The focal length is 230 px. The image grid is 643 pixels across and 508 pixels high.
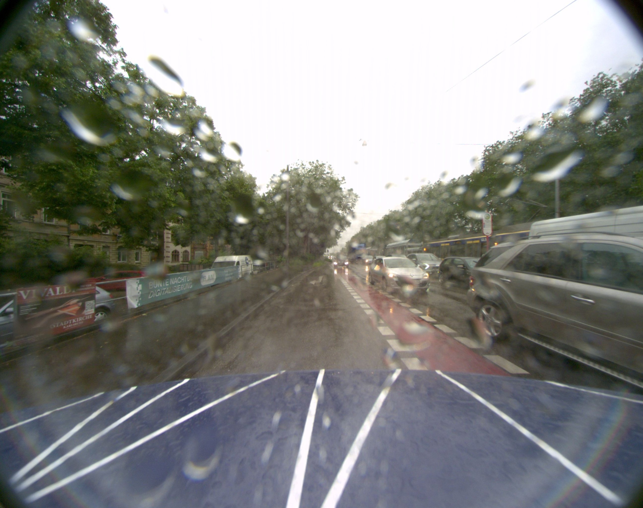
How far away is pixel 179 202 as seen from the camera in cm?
1251

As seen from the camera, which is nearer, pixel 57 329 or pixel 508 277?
pixel 508 277

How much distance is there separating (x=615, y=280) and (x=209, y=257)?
171 ft

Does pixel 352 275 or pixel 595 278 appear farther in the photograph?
pixel 352 275

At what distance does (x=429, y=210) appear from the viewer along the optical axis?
182 feet

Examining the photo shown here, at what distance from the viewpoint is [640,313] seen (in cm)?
203

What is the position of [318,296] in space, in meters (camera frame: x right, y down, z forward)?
(-0.18, 1.63, 9.30)

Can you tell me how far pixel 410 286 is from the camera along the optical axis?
8601 millimetres

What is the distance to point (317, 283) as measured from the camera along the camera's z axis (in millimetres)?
13578

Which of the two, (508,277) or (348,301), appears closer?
(508,277)

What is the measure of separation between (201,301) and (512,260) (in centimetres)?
841

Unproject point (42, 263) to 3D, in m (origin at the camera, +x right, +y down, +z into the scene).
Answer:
(-19.10, 0.46, 15.40)

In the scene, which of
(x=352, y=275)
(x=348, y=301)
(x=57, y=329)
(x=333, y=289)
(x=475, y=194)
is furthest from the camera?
(x=475, y=194)

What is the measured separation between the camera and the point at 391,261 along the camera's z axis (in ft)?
34.5

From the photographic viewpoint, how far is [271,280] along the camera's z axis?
1368cm

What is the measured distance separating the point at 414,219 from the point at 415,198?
6093 millimetres

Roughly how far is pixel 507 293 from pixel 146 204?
12.8m

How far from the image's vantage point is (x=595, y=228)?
16.5ft

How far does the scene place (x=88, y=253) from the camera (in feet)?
59.7

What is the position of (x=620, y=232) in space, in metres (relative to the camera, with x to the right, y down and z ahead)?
(6.04, -0.48, 4.58)

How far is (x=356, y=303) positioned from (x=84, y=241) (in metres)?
32.8

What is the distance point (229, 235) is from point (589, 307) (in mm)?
29372

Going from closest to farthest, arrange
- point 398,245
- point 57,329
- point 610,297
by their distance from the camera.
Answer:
point 610,297 < point 57,329 < point 398,245
